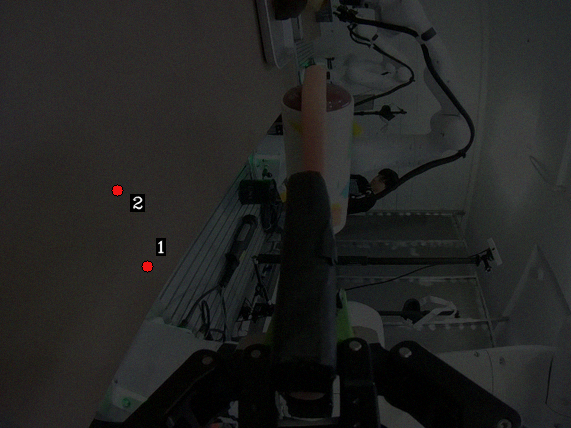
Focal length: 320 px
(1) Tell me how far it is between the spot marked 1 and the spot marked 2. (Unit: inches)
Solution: approximately 3.6 in
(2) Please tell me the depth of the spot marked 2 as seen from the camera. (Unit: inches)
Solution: approximately 10.6 in
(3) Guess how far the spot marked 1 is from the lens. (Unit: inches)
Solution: approximately 12.7 in
